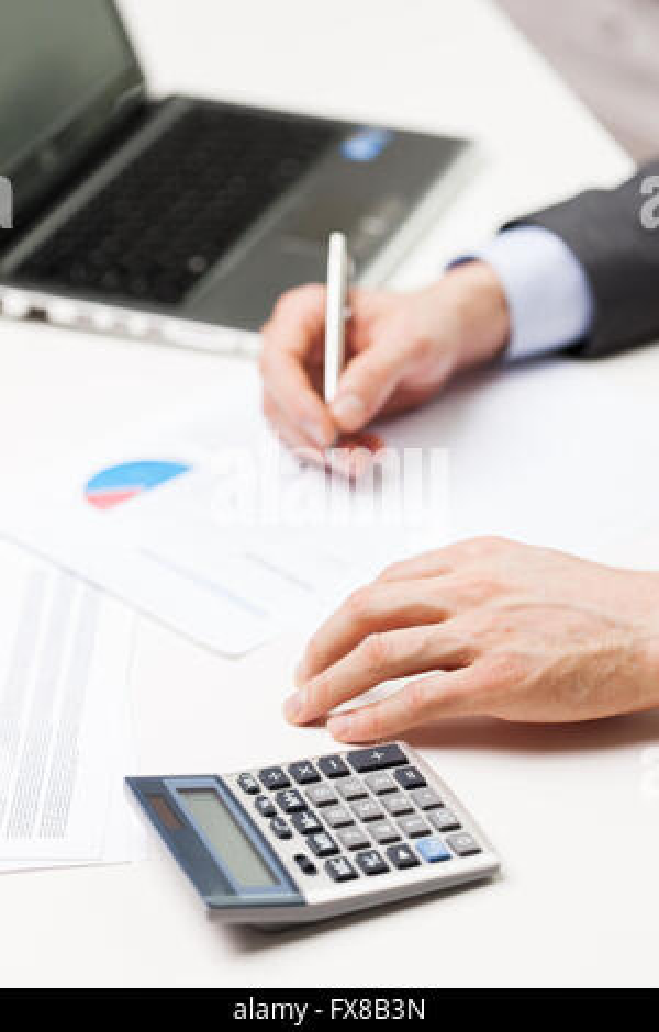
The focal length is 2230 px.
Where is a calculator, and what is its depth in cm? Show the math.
Pixel: (317, 835)
Edges: (159, 831), (484, 835)
Apparent span = √((484 − 159)² + (835 − 831)²) = 325 px
Actual span ≈ 14.0 cm
Depth = focal length × actual span / apparent span = 2230 × 14.0 / 325 = 96.1 cm
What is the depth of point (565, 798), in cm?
99.9
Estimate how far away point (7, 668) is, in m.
1.065
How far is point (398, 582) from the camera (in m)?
1.065
